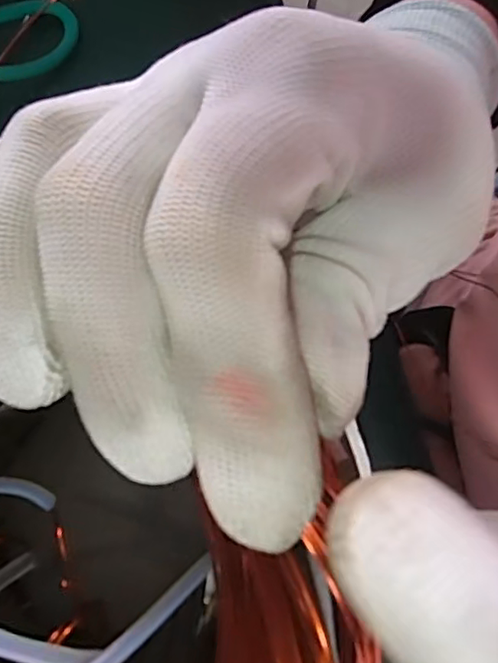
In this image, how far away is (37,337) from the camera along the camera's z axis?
9.6 cm

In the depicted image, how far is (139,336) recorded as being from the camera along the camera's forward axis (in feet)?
0.307

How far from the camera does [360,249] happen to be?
114 mm

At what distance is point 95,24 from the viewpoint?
33.5 cm
